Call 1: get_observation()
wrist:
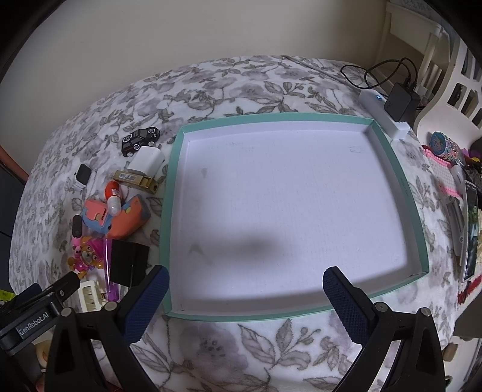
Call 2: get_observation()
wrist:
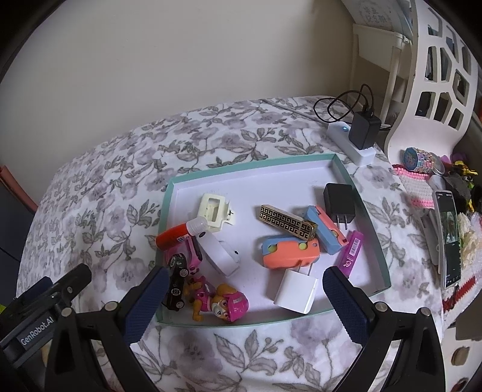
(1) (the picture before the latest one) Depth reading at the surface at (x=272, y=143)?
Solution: 233 mm
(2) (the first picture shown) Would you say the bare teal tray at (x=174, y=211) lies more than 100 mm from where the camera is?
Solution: yes
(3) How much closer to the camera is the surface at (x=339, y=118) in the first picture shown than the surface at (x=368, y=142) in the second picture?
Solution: 51 mm
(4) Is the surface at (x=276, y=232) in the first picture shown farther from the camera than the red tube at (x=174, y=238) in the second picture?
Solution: no
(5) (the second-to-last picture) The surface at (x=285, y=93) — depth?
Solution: 278 mm
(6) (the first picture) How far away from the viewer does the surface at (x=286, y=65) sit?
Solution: 326 mm
